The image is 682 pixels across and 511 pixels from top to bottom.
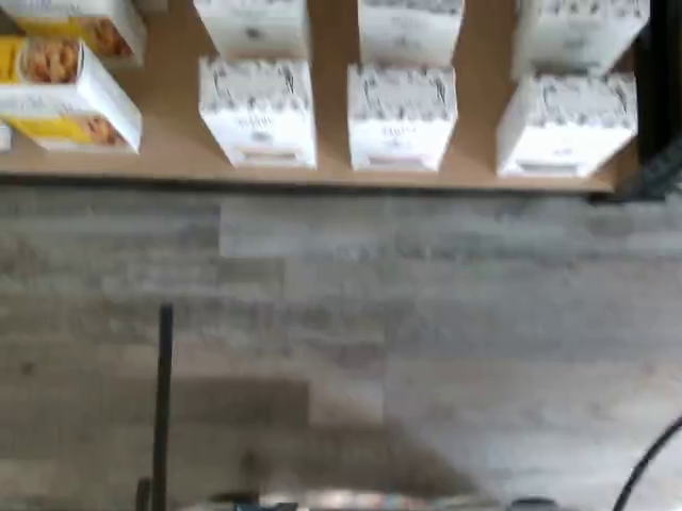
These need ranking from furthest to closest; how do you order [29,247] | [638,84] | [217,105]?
[29,247] → [638,84] → [217,105]

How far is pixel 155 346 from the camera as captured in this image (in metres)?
0.932

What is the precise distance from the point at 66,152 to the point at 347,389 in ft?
1.695

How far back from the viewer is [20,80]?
0.720 m

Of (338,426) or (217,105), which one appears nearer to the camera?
(217,105)

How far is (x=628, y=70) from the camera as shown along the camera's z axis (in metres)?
0.905

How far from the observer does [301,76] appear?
2.362ft

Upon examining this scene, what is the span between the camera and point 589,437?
2.935ft

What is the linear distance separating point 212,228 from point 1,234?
314mm

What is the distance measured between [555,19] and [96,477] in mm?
840

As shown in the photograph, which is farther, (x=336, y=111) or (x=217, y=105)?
(x=336, y=111)

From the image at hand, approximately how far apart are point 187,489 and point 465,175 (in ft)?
1.910

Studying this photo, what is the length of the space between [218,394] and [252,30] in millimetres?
493

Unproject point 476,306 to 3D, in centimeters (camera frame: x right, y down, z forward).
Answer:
(18.3, 5.6, 93.0)

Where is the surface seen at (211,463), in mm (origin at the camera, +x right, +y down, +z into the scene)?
(-194, 274, 901)

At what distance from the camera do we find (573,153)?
79.0 centimetres

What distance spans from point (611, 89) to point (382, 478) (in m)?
0.573

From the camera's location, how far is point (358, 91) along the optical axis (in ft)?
2.362

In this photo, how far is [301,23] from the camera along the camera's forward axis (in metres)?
0.785

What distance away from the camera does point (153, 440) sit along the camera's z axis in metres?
0.910

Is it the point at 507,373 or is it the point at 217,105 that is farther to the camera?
the point at 507,373

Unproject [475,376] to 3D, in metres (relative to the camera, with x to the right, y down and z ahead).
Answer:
(0.178, 0.155, 0.913)

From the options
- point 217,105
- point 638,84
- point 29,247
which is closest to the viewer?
point 217,105
